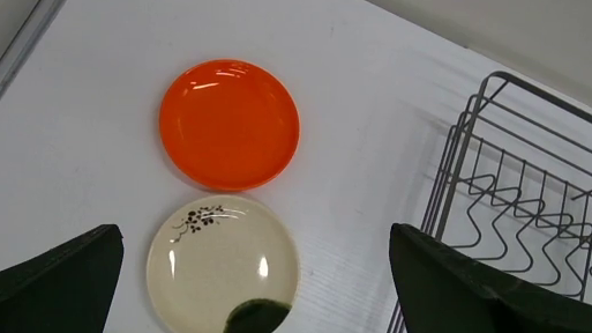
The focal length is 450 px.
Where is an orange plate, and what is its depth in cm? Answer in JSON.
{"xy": [229, 120], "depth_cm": 50.0}
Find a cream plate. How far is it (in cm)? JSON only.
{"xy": [224, 265], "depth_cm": 45.8}
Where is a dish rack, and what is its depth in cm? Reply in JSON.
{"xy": [532, 184], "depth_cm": 55.8}
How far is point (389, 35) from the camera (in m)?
0.578
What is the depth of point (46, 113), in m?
0.466
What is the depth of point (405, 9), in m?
0.585
